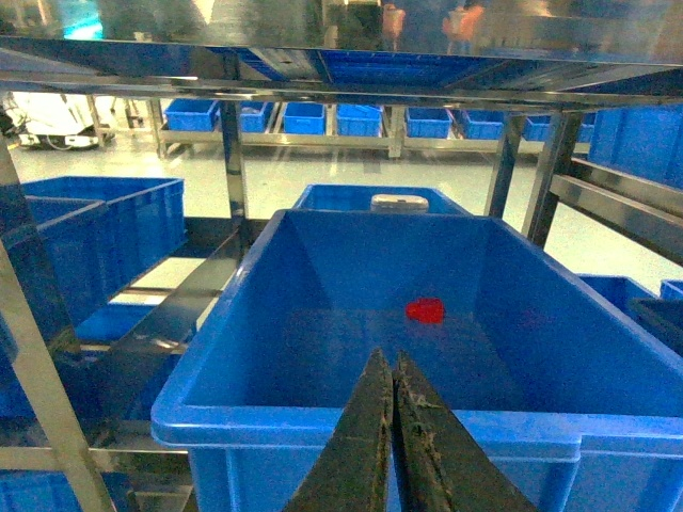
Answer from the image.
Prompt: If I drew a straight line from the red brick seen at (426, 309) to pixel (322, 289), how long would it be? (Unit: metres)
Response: 0.175 m

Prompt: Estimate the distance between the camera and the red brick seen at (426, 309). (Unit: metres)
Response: 0.697 m

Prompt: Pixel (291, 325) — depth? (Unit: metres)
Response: 0.673 m

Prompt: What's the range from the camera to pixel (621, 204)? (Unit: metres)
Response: 0.770 m

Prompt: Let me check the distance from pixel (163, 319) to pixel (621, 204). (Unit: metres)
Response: 0.809 m

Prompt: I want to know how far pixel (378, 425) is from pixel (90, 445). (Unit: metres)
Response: 0.479 m

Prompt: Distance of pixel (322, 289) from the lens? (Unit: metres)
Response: 0.721 m

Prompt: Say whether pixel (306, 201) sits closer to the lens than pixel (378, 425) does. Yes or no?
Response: No

